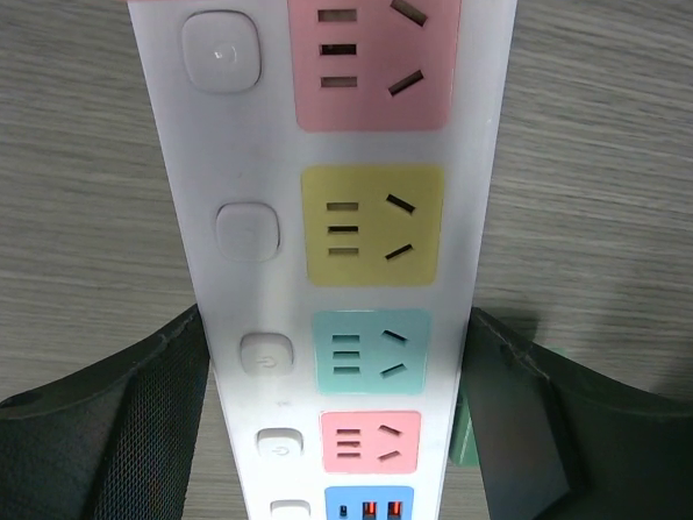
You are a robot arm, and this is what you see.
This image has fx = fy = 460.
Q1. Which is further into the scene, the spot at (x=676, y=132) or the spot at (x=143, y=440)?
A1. The spot at (x=676, y=132).

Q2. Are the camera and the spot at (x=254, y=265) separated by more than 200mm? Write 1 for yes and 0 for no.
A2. 0

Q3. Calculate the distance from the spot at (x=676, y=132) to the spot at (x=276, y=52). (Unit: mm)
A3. 130mm.

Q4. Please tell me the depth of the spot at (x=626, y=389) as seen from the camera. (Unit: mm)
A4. 82mm.

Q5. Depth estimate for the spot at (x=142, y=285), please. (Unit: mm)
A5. 158mm.

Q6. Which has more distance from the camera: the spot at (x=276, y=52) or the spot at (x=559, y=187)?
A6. The spot at (x=559, y=187).

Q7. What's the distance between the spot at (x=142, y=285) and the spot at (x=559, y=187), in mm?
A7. 146mm.

